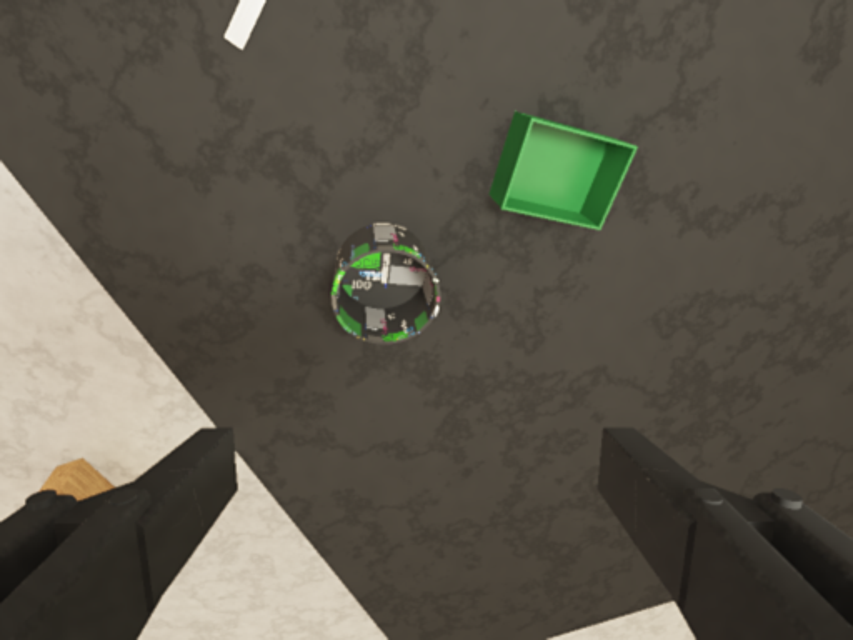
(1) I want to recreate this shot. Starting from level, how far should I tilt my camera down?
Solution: 58°.
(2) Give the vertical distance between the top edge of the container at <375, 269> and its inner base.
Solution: 7 cm.
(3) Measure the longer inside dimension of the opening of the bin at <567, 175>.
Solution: 11 cm.
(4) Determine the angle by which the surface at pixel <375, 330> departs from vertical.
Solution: 1°.
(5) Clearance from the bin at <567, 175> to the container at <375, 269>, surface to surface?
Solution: 9 cm.
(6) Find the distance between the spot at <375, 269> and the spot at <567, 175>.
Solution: 23 cm.
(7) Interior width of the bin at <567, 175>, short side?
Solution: 8 cm.
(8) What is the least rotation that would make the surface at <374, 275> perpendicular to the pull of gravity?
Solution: 0°.
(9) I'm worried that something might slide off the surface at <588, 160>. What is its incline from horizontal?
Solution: 1°.
